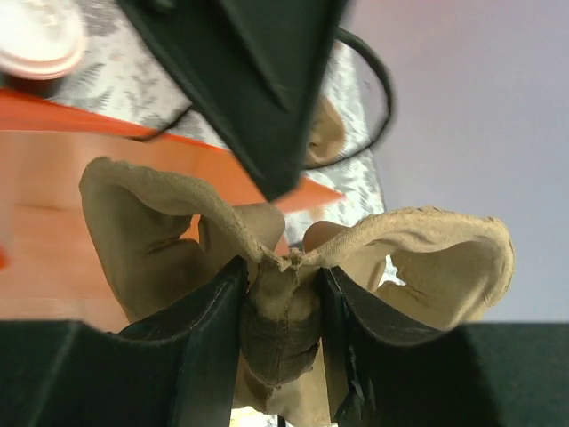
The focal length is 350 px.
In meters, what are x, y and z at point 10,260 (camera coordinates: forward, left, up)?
(0.335, 0.266, -0.041)

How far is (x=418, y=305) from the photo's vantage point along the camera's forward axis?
0.163 metres

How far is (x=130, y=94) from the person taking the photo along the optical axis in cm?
43.9

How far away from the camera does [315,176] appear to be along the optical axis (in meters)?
0.605

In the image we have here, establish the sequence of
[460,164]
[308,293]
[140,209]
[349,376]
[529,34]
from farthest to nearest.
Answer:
[460,164] → [529,34] → [140,209] → [308,293] → [349,376]

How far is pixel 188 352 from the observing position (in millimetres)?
60

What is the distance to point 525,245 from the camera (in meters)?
0.542

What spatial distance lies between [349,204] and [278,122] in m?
0.543

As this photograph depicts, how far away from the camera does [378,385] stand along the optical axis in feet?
0.177

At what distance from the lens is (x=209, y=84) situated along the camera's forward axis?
0.107 metres

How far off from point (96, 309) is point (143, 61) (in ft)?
1.033

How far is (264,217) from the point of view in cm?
13.9

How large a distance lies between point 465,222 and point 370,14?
70.1cm

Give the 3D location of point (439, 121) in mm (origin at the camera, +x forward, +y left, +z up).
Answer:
(620, -276, 171)

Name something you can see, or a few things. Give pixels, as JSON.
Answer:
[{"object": "brown pulp cup carrier", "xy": [427, 258]}]

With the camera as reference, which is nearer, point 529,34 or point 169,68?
point 169,68

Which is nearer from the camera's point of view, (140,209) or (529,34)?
(140,209)

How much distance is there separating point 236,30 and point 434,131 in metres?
0.613
